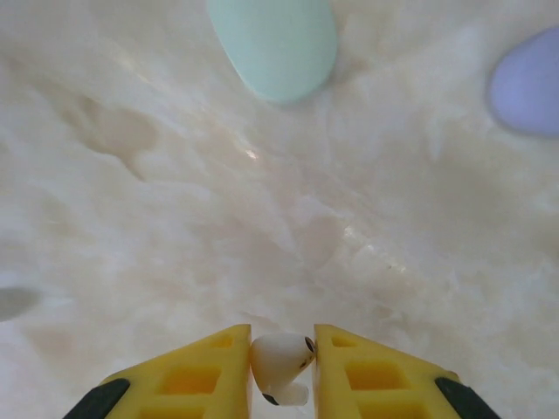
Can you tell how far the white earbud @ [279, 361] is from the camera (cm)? approximately 8.4 cm
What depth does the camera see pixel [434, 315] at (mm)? approximately 171 mm
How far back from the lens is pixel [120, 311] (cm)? approximately 17.3 cm
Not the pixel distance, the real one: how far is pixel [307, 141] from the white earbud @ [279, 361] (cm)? approximately 10.0 cm
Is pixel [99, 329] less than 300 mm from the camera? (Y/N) Y
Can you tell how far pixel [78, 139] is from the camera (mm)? approximately 157 mm
